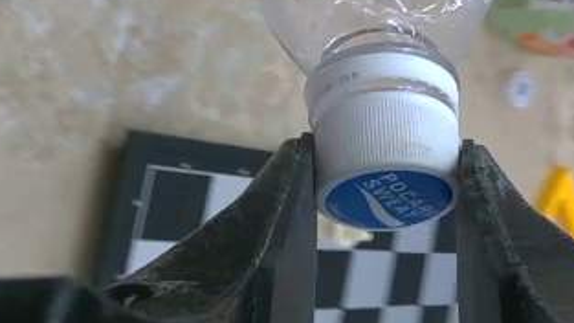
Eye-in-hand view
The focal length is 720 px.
Suppose each object is pasted where the other one was. Is the yellow triangle now to the right or left of the cap at [384, 107]? Answer in JSON.
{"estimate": "left"}

Which side of the yellow triangle, left or right in the image, would need padding to protect it from a sideways knock against the cap at [384, 107]? Answer in JSON.
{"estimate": "left"}

With focus locked on the cap at [384, 107], does the yellow triangle sit behind the focus or in front of the focus? Answer in JSON.
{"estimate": "behind the focus"}

With view-space z negative in front of the camera, would the cap at [384, 107] or the yellow triangle have a z of greater magnitude? Answer the yellow triangle or the cap at [384, 107]. Answer in JSON.
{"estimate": "the yellow triangle"}

